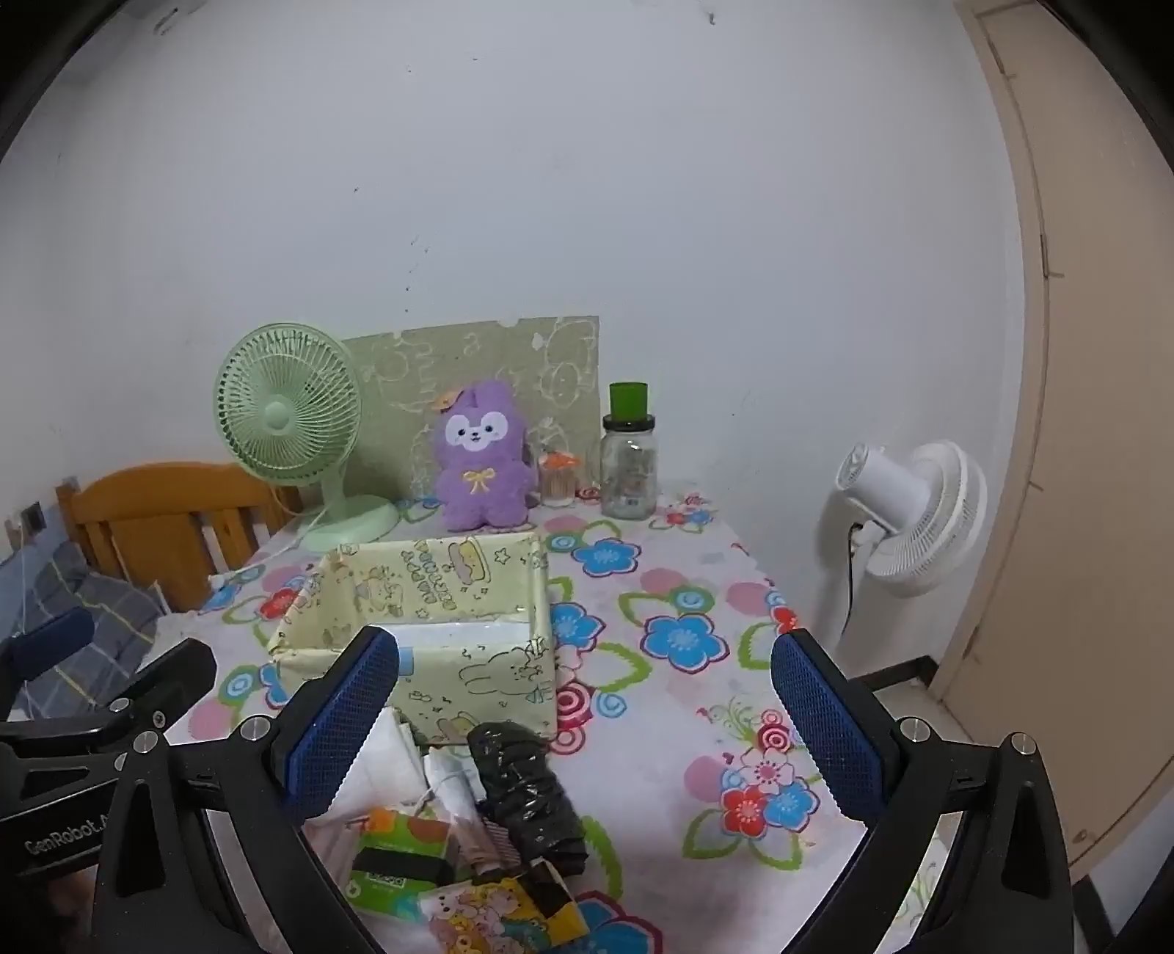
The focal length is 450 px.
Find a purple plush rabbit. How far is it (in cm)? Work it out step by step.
Pixel: (483, 481)
Opposite edges: (441, 466), (522, 448)
Size in the image = sqrt((522 - 441)**2 + (466 - 448)**2) = 83 px
Actual size ~ 11.8 cm
Distance from the camera = focal length * actual size / size in the image = 450 * 11.8 / 83 = 64.0 cm
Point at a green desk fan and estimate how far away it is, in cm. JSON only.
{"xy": [287, 382], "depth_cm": 44.6}
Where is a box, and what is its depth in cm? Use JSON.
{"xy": [462, 604], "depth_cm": 40.1}
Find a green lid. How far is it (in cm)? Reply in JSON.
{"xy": [629, 395], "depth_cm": 57.9}
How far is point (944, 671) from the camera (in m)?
0.97
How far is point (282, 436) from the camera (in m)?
0.46
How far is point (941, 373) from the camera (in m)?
0.72
